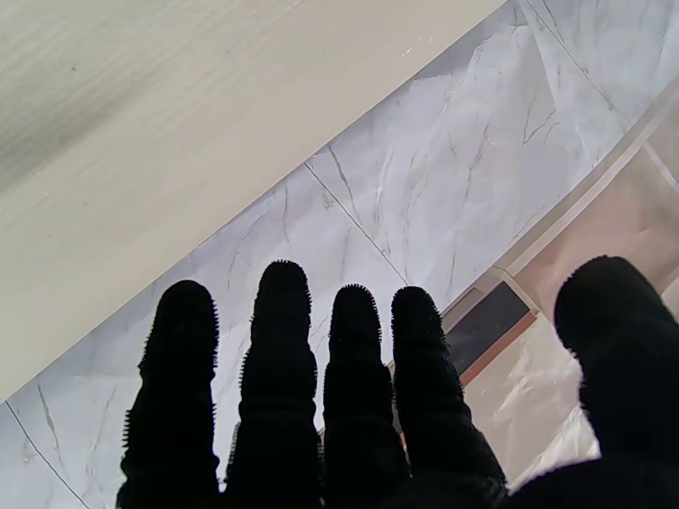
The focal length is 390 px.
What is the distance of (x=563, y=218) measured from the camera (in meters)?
0.552

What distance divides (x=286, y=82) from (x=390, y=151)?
1.015 ft

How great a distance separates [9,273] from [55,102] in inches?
4.42

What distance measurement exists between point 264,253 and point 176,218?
0.194m

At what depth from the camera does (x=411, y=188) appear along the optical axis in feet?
1.726

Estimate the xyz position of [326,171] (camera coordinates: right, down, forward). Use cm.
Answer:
(-1.6, -10.8, 50.5)

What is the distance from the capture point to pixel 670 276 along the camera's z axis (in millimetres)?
559

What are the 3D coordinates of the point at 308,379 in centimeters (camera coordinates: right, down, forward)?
(-0.8, 3.3, 10.0)

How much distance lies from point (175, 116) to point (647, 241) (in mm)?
670

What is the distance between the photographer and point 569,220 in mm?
553

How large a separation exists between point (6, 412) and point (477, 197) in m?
0.621

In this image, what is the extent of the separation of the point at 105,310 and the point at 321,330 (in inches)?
9.27

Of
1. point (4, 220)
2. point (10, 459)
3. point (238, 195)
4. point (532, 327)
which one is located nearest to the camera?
point (4, 220)

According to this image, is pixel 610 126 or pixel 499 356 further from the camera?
pixel 610 126

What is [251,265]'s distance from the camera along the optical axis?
19.04 inches

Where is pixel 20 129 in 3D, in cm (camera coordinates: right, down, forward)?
(-9.8, -3.9, 12.5)

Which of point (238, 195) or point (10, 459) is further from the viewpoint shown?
point (10, 459)

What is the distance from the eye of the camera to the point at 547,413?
1.721 ft

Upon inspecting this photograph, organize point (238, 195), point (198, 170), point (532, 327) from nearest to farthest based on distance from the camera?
point (198, 170) < point (238, 195) < point (532, 327)

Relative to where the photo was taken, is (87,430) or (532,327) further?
(532,327)

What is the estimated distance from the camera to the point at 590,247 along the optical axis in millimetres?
552

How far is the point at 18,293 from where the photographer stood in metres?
0.217

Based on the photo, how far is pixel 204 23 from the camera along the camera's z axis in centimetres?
14.2
